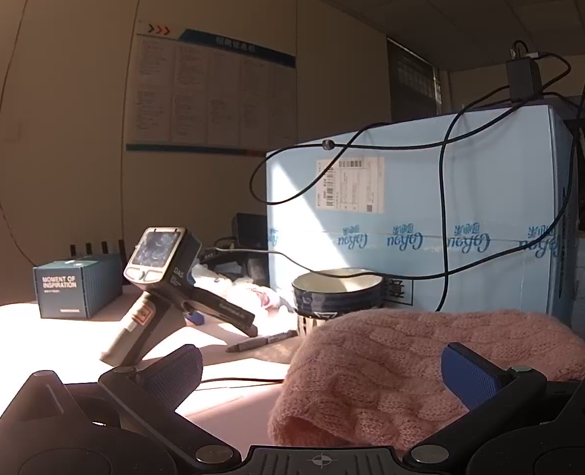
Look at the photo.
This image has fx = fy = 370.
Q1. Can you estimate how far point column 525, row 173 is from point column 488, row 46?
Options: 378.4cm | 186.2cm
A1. 378.4cm

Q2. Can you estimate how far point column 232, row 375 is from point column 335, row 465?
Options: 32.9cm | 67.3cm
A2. 32.9cm

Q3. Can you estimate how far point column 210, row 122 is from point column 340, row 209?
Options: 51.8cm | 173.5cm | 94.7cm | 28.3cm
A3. 173.5cm

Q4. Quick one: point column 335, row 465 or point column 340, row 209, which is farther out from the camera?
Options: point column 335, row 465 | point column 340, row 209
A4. point column 340, row 209

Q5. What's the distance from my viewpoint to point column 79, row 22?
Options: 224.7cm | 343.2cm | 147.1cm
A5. 147.1cm

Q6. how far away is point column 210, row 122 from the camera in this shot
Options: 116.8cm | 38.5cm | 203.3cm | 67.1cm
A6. 203.3cm

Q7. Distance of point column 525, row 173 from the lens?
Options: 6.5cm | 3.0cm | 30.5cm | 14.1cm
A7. 30.5cm

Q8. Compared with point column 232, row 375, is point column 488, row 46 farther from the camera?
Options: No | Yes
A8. Yes

